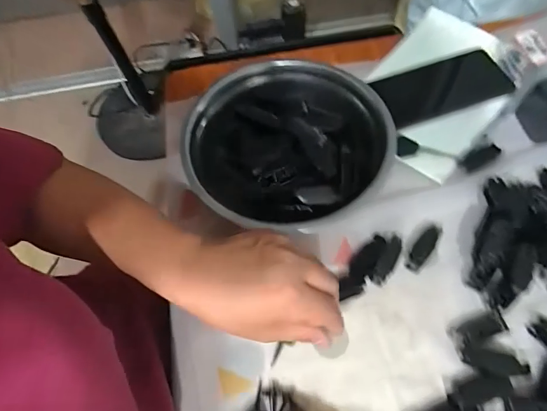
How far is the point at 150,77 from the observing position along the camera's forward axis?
1.155m

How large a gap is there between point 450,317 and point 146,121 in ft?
3.525

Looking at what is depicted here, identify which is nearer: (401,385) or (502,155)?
(401,385)

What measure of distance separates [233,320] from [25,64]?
1.533 metres

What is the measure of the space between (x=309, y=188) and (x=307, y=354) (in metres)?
0.152

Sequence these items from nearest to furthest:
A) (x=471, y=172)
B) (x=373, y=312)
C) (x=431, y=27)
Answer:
(x=373, y=312)
(x=471, y=172)
(x=431, y=27)

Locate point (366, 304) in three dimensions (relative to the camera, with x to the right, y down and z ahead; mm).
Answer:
(86, 91, 338)

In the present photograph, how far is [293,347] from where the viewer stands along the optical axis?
32.6cm

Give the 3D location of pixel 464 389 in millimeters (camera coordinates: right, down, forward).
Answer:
(156, 151, 301)

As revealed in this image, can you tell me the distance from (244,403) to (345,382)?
0.287ft

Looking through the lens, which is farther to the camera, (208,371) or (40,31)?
(40,31)

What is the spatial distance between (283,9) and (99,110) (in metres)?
0.653

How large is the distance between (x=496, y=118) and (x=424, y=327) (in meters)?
0.258

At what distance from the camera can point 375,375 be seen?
31.4 centimetres

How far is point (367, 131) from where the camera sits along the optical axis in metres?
0.378

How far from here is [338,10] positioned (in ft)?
5.059

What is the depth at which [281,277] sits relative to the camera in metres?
0.233

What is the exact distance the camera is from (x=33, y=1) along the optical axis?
1333mm

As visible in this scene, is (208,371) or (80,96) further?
(80,96)

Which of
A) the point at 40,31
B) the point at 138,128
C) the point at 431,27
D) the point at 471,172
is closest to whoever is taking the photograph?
the point at 471,172

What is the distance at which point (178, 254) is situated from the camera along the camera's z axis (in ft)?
0.846

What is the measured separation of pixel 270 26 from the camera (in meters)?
1.104

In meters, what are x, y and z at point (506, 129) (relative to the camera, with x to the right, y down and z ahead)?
(0.258, -0.084, 0.407)
